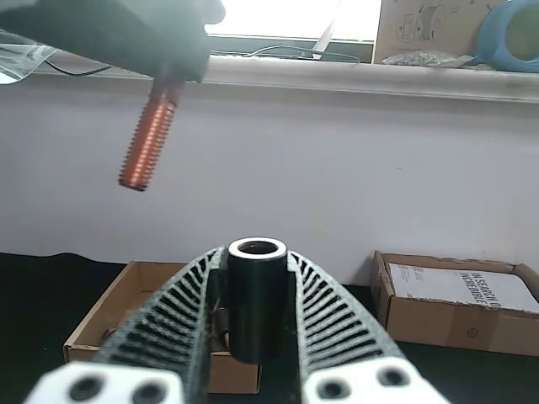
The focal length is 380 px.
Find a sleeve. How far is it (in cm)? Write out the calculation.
Position in the image: (256, 304)
Edge pixels: (254, 364), (257, 237)
Apparent span = sqrt((257 - 254)^2 + (364 - 237)^2) = 127 px
Actual span ≈ 4.2 cm
Depth = focal length * actual span / apparent span = 380 * 4.2 / 127 = 12.6 cm
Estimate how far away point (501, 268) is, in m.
0.43
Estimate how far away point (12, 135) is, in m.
0.48
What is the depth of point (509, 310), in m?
0.36
